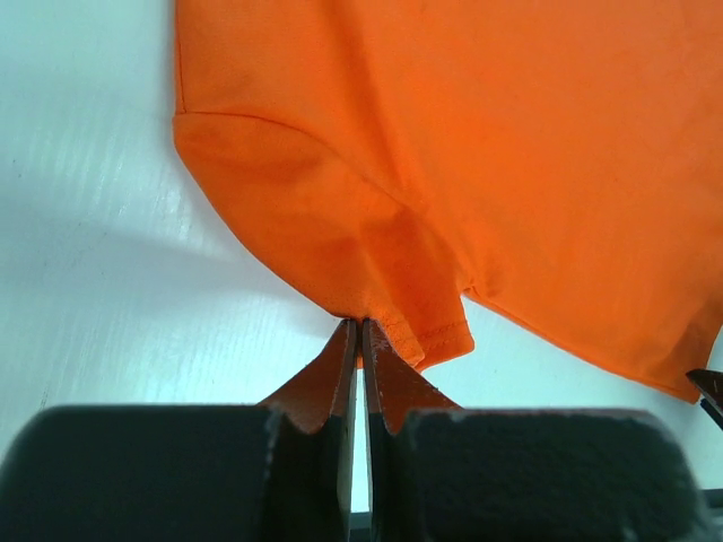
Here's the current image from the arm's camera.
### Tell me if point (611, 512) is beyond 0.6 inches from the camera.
Yes

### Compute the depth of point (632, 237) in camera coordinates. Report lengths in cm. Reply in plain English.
The distance between the lens and point (632, 237) is 34.6 centimeters.

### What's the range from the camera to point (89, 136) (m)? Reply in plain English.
From the viewpoint of this photo, point (89, 136) is 0.169 meters away.

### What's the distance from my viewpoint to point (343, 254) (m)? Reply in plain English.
The distance from the camera to point (343, 254) is 0.203 meters.

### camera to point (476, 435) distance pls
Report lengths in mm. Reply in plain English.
The camera sees point (476, 435) at a depth of 32 millimeters.

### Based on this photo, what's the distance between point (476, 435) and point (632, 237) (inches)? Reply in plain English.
The segment joining point (476, 435) and point (632, 237) has a length of 14.8 inches.

